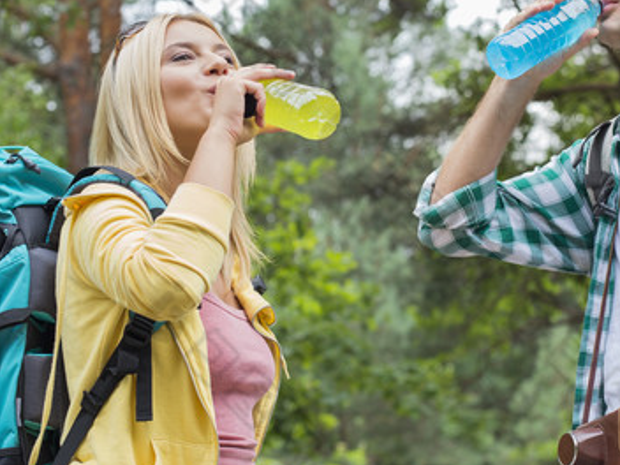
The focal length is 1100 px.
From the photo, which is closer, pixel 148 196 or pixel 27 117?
pixel 148 196

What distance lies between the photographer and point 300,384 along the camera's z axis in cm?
957

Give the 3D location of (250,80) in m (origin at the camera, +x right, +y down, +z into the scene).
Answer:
(-0.11, -0.30, 2.15)

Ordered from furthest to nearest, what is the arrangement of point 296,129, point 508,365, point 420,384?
point 508,365, point 420,384, point 296,129

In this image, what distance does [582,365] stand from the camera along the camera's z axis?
2.30 meters

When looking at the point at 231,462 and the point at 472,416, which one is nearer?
the point at 231,462

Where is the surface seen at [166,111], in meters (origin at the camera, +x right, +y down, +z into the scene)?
(-0.29, -0.25, 2.29)

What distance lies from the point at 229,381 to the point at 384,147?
389 inches

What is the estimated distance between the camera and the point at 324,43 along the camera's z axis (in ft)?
63.1

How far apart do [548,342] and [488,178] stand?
13.3m

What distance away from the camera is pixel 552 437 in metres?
19.8

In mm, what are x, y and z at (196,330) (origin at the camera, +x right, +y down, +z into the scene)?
(-192, 166, 1916)

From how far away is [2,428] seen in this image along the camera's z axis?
1838 mm

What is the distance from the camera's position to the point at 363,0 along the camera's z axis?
11.7 metres

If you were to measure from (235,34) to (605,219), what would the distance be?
770 centimetres

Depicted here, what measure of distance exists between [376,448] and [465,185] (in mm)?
20832

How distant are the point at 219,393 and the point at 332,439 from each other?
18767mm

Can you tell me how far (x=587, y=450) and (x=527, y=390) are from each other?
63.5 feet

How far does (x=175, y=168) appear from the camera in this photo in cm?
228

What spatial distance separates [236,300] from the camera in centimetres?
226

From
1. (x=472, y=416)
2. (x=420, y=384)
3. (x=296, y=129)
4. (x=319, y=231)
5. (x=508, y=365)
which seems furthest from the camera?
(x=508, y=365)

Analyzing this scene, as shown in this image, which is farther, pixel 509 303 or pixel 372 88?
pixel 372 88

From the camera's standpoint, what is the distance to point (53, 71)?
389 inches
